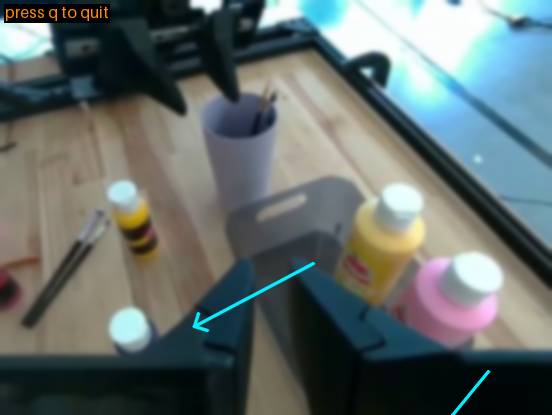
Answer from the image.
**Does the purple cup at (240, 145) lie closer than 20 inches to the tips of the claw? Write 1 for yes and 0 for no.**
1

